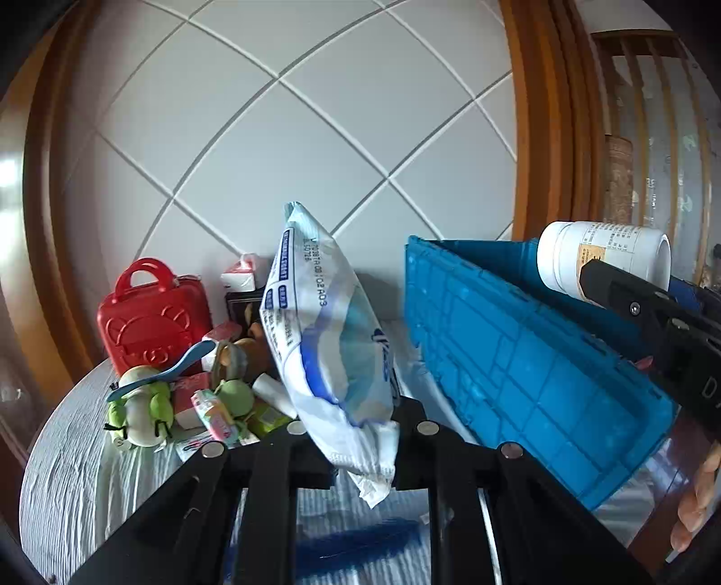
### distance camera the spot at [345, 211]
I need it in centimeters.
71.7 centimeters

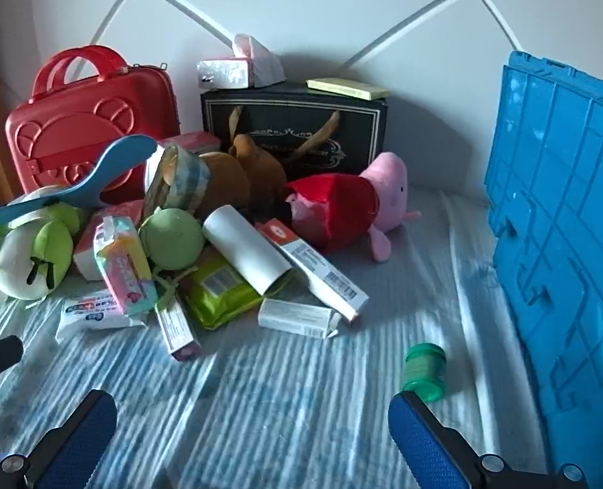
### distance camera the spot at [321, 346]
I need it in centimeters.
31.4 centimeters

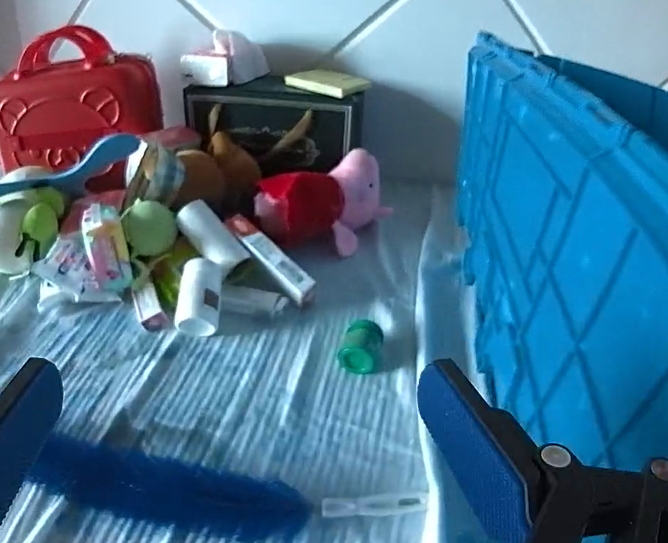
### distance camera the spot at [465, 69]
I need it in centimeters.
67.4 centimeters

